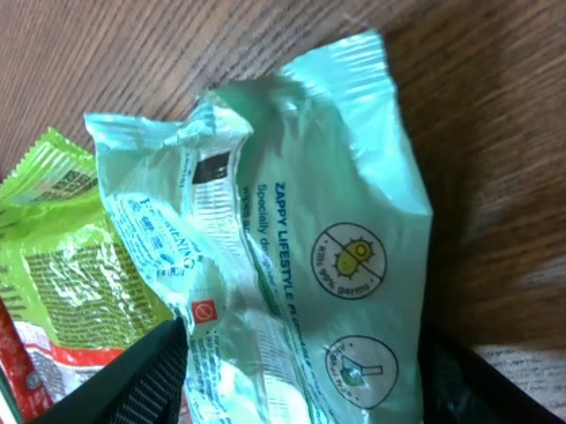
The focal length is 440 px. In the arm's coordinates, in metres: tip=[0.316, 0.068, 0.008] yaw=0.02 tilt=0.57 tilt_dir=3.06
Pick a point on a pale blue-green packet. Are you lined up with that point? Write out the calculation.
Pale blue-green packet: at (265, 197)
Spot straight below the gripper: (300, 341)
Offset right in the picture ~ -0.003 m
Offset up in the picture ~ 0.036 m
Picture right, in the arm's axes = (cos(yaw), sin(yaw)) = (cos(0.02), sin(0.02)) = (1.000, 0.020)
Picture up, in the arm's axes = (-sin(yaw), cos(yaw)) = (-0.020, 1.000)
Move = offset right * picture right + offset up * picture up = -0.003 * (1.000, 0.020) + 0.036 * (-0.020, 1.000) = (-0.004, 0.036) m
New position = tip + move = (0.316, 0.068) + (-0.004, 0.036) = (0.312, 0.104) m
Length of the move = sqrt((-0.004)**2 + 0.036**2) = 0.036 m
Lined up (within 0.02 m)? 0.036 >= 0.02, so no
